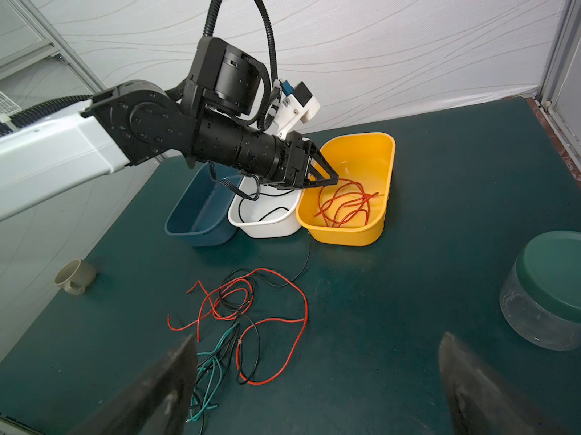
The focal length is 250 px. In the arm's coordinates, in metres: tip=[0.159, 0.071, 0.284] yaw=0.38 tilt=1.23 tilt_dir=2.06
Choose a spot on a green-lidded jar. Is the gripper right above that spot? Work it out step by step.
Green-lidded jar: at (573, 284)
Where the gripper would land: (385, 418)
Error right in the image ≈ 0.190 m
Error up in the image ≈ 0.073 m
Image right, in the arm's axes = (cos(yaw), sin(yaw)) = (cos(0.38), sin(0.38)) = (0.929, 0.371)
Image up, in the arm's axes = (-sin(yaw), cos(yaw)) = (-0.371, 0.929)
Move = error right * image right + error up * image up = 0.190 * (0.929, 0.371) + 0.073 * (-0.371, 0.929) = (0.149, 0.138) m
Target = tip + move = (0.159, 0.071) + (0.149, 0.138) = (0.308, 0.209) m
Distance to move = sqrt(0.149^2 + 0.138^2) = 0.203 m
Lined up (within 0.02 m)? 0.203 >= 0.02, so no
